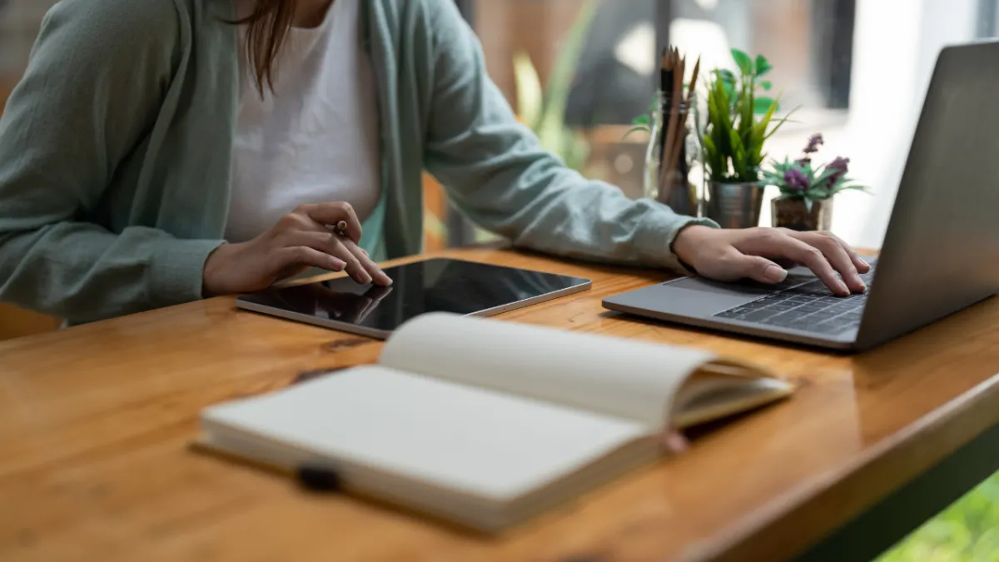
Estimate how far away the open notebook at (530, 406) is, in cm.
52.5
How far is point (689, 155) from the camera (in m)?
1.208
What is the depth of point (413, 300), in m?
0.932
